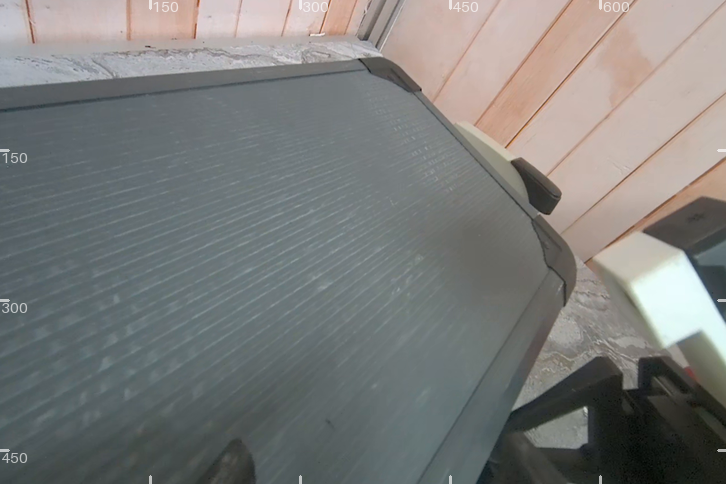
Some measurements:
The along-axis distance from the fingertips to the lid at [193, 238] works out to 57 mm.
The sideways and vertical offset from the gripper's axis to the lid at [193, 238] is 64 mm to the left and 25 mm up.
